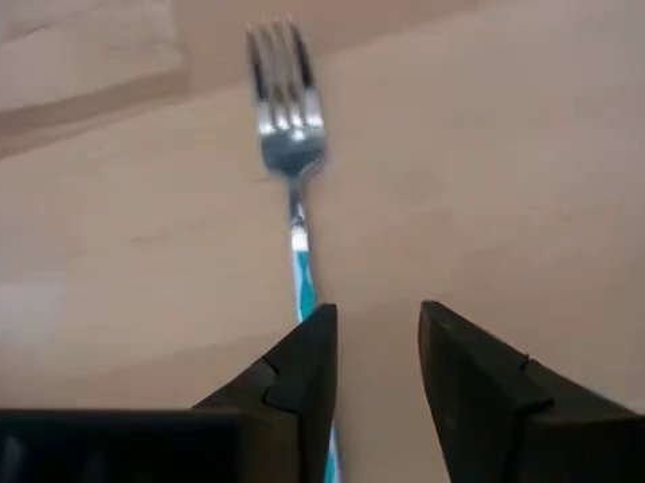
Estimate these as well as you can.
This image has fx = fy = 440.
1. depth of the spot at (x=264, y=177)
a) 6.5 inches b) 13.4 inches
a)
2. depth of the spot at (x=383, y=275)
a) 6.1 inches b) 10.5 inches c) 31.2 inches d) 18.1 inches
a)
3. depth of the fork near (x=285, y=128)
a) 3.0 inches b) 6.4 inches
b)
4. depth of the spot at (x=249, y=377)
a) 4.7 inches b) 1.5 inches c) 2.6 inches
c)
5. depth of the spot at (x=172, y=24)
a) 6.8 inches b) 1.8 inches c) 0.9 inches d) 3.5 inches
a)
